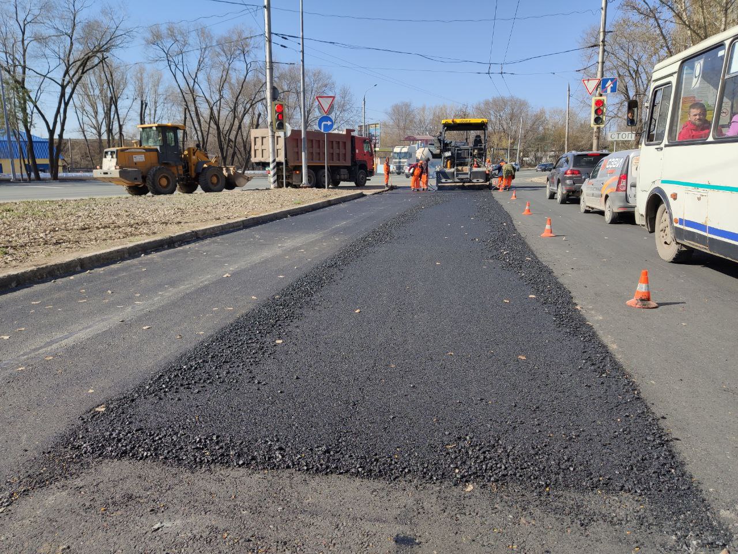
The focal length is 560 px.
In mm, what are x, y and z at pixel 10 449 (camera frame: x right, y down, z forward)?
(-1933, 928, 3037)

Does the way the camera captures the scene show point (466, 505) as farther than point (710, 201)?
No

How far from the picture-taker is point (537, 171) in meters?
75.7

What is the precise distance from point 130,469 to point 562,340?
3.46 meters

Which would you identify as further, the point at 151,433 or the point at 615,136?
the point at 615,136

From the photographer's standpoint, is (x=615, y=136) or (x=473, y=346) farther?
(x=615, y=136)

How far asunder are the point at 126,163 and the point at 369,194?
31.5 ft

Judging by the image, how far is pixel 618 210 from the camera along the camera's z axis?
12.7 metres

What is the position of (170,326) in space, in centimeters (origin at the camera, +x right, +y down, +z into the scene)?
(-183, 46, 518)

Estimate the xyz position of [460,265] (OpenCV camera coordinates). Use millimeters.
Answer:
(1308, -168, 8008)

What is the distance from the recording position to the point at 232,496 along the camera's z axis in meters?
2.63

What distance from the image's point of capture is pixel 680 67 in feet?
26.2

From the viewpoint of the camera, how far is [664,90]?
28.2 feet

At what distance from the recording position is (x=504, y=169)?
27.1 metres

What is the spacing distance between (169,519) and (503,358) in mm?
2684

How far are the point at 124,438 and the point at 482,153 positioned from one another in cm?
2601

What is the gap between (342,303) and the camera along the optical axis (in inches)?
235

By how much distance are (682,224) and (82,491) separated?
754cm

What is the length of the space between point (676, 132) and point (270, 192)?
53.5ft

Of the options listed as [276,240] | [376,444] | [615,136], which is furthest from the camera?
[615,136]

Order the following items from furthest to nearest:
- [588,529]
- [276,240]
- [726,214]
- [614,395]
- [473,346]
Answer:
[276,240], [726,214], [473,346], [614,395], [588,529]

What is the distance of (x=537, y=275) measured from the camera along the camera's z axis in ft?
23.9

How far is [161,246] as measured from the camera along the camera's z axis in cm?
965
